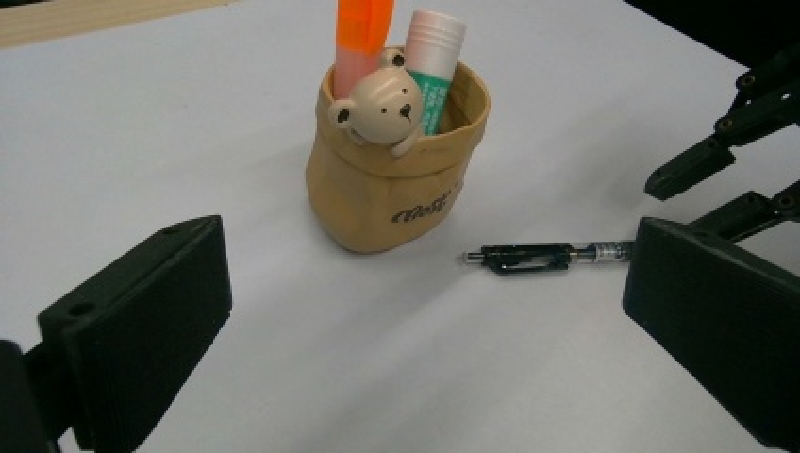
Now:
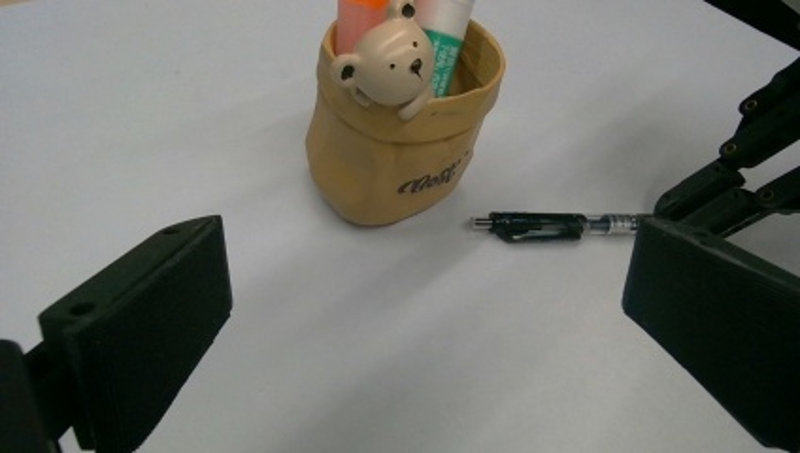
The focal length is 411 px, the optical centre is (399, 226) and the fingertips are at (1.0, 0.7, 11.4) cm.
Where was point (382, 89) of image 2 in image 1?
[374, 130]
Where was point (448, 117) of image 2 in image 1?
[437, 154]
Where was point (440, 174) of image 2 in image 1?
[431, 204]
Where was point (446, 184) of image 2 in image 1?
[437, 213]
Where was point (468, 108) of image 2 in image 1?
[456, 144]
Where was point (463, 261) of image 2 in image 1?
[455, 288]
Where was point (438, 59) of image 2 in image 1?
[429, 99]
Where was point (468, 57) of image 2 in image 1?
[457, 95]
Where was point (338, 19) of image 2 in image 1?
[336, 64]
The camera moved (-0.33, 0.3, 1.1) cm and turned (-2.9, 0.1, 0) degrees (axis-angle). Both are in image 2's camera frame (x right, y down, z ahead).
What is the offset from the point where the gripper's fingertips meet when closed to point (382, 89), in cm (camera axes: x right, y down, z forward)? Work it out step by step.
Match in image 1: (374, 130)
Lens distortion: small
Without the rotation = (374, 130) rotated by (2.9, -0.1, 0) degrees = (373, 108)
Parallax in y = 108 - 89 = 19 px
Pixels from centre = 108 - 226 = -118 px
Depth = (focal length × move down - pixels from centre × move ahead) / parallax = (411 × 0.3 - (-118) × 1.1) / 19 = (123.3 - (-129.8)) / 19 = 253.1 / 19 = 13.3 cm
Right of the camera = (x - centre x) × depth / focal length = (382 - 399) × 13.3 / 411 = -0.6 cm
Down from the camera = (y - centre y) × depth / focal length = (89 - 226) × 13.3 / 411 = -4.4 cm
From the fingertips = (right, down, depth) - fingertips = (-0.6, -4.4, 13.3) - (1.0, 0.7, 11.4) = (-1.6, -5.1, 1.9) cm
Between the fingers? no
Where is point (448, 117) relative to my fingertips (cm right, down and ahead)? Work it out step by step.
Match in image 1: (437, 154)
Lens distortion: small
Without the rotation = (437, 154) rotated by (2.9, -0.1, 0) degrees = (437, 132)
Parallax in y = 132 - 117 = 15 px
Pixels from centre = 132 - 226 = -94 px
Depth = (focal length × move down - pixels from centre × move ahead) / parallax = (411 × 0.3 - (-94) × 1.1) / 15 = (123.3 - (-103.4)) / 15 = 226.7 / 15 = 15.1 cm
Right of the camera = (x - centre x) × depth / focal length = (448 - 399) × 15.1 / 411 = 1.8 cm
Down from the camera = (y - centre y) × depth / focal length = (117 - 226) × 15.1 / 411 = -4.0 cm
From the fingertips = (right, down, depth) - fingertips = (1.8, -4.0, 15.1) - (1.0, 0.7, 11.4) = (0.8, -4.7, 3.7) cm
Between the fingers? no
